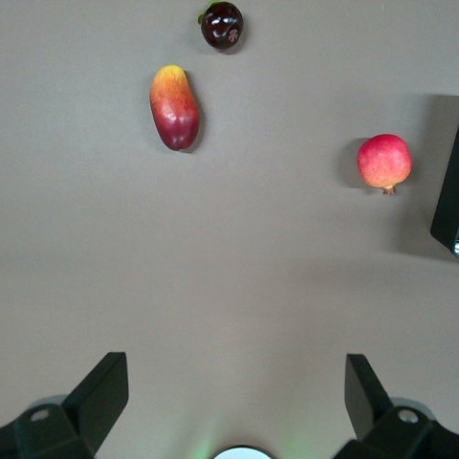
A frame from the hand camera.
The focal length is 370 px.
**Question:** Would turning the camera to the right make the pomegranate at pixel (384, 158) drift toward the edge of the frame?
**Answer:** No.

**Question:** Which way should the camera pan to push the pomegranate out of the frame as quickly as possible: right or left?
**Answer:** Left.

